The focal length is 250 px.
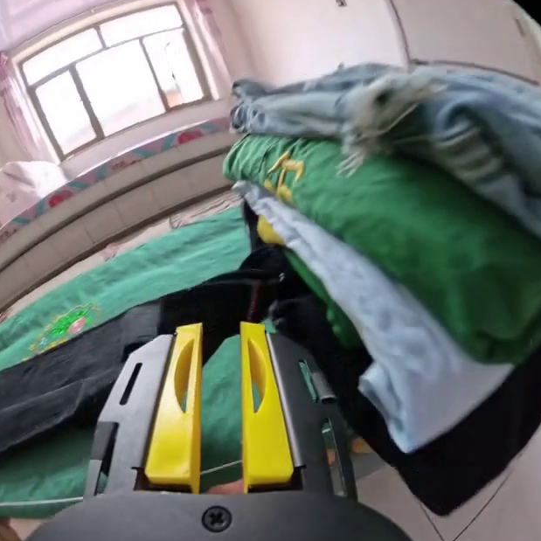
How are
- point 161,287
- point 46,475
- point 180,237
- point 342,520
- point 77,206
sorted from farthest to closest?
point 77,206, point 180,237, point 161,287, point 46,475, point 342,520

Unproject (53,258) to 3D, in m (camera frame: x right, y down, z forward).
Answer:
(-1.765, -0.218, 1.569)

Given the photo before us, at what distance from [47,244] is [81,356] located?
1659 millimetres

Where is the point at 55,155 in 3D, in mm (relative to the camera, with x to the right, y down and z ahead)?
(-3336, -2198, 2956)

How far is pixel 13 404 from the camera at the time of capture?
15.32 inches

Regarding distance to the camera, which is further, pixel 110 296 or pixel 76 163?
pixel 76 163

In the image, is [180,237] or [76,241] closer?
[180,237]

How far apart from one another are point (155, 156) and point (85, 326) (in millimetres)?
1548

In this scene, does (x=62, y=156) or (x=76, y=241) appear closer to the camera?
(x=76, y=241)

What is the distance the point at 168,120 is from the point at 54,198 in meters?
2.865

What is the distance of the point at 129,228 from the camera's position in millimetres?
1830

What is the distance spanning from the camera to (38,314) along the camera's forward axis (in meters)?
0.794

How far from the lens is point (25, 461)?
252 mm

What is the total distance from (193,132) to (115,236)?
1036 mm

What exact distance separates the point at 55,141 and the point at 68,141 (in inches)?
9.21

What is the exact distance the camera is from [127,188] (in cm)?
171.9

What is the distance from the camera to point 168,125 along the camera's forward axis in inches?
140.41

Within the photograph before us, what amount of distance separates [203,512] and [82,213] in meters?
2.188

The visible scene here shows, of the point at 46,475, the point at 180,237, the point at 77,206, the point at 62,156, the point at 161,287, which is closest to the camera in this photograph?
the point at 46,475

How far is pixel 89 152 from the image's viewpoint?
3210mm

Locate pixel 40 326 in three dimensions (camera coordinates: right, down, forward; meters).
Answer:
(-0.967, 0.176, 0.733)

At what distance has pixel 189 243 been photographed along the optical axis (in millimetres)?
958

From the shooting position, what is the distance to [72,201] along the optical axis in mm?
1512
